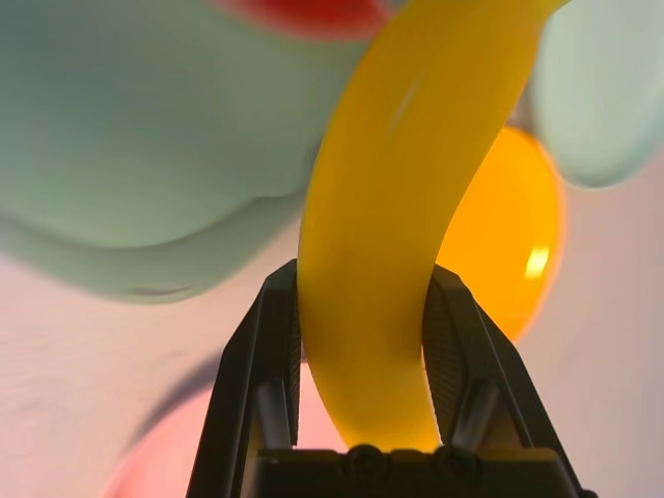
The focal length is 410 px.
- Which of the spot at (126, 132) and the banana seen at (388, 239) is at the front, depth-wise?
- the banana seen at (388, 239)
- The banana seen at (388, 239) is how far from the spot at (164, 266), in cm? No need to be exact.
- 16 centimetres
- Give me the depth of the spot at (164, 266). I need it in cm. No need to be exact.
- 21 centimetres
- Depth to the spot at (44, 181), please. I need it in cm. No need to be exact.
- 18 centimetres
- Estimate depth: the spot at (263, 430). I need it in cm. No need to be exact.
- 8 centimetres
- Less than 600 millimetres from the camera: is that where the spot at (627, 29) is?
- yep
